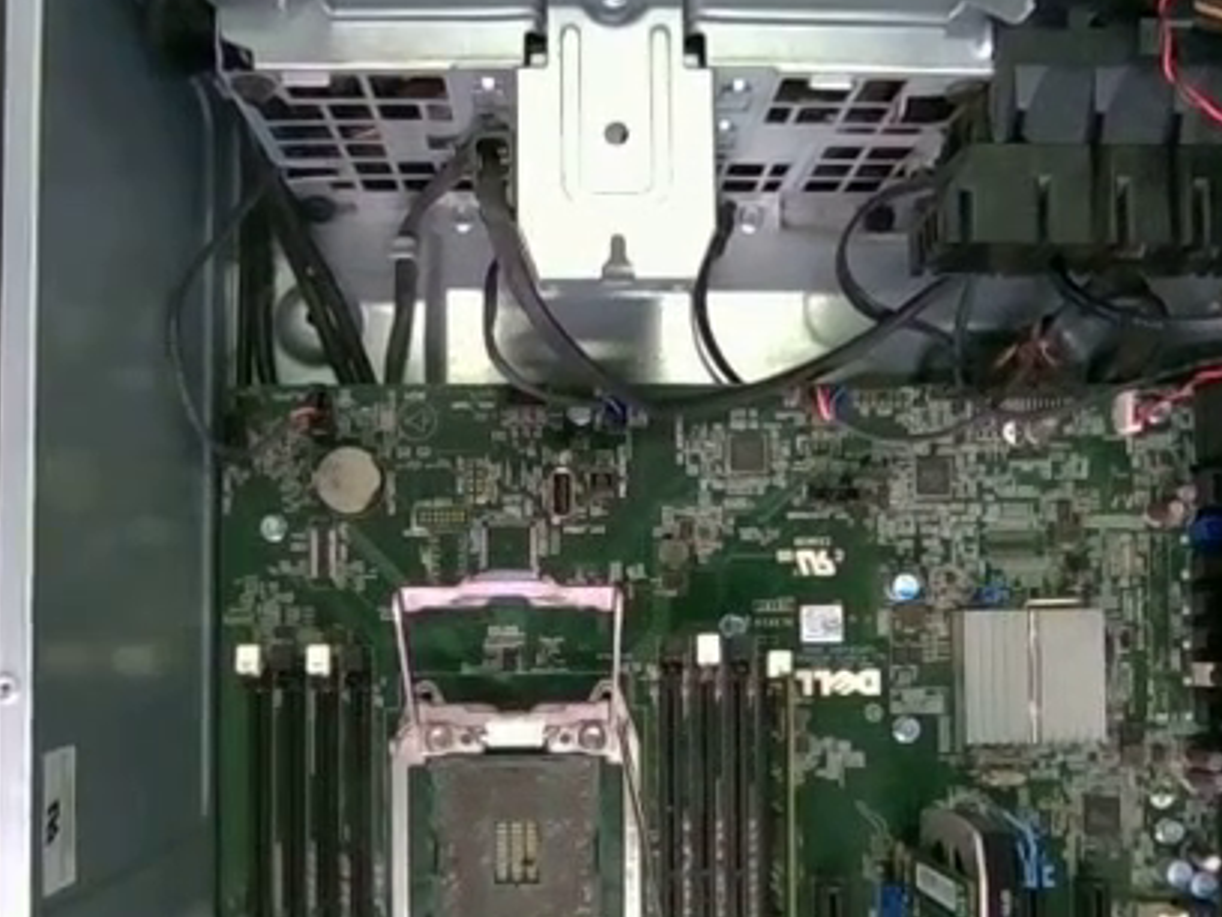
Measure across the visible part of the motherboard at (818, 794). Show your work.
Actual size ≈ 30.8 cm
Endpoints: (220, 794), (1220, 794)
Size in pixels = 1220 - 220 = 1000 px
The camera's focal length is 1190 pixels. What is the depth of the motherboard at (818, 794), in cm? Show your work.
Distance = focal length * actual size / size in pixels = 1190 * 30.8 / 1000 = 36.7 cm
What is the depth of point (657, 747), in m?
0.362
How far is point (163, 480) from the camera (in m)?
0.318
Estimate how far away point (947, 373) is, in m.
0.380
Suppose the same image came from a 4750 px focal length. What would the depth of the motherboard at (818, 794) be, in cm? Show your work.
Distance = focal length * actual size / size in pixels = 4750 * 30.8 / 1000 = 146.3 cm
